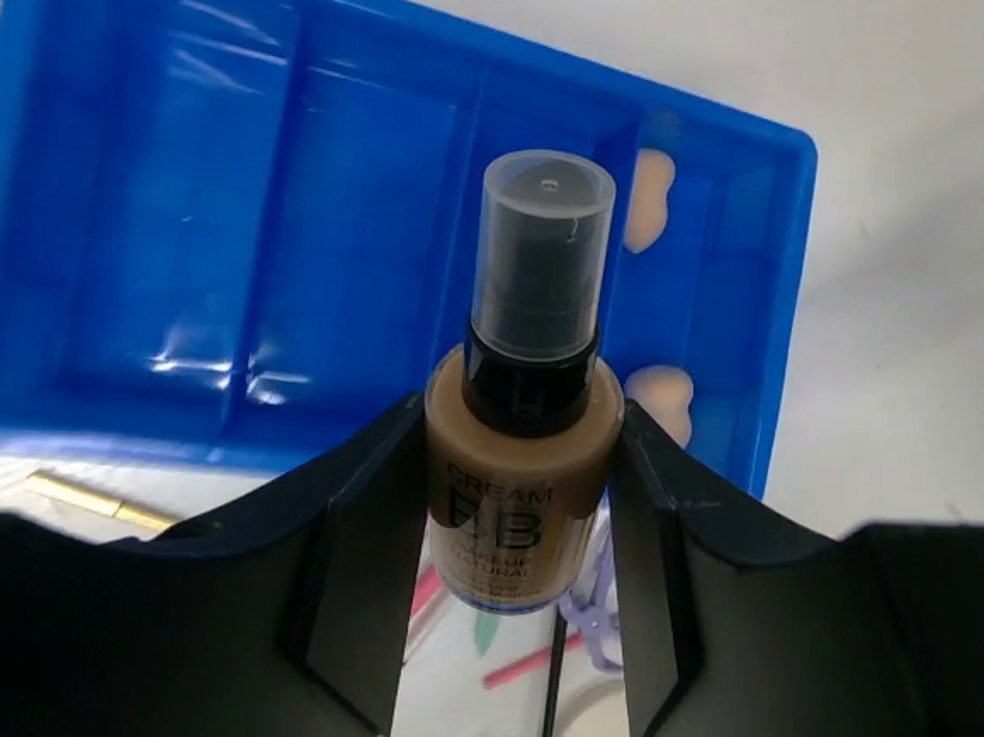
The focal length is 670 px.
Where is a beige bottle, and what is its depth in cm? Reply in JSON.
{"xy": [522, 405], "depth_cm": 10.7}
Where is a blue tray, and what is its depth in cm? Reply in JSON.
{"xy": [247, 138], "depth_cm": 32.1}
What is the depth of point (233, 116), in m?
0.32
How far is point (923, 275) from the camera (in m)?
0.47
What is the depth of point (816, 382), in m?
0.45
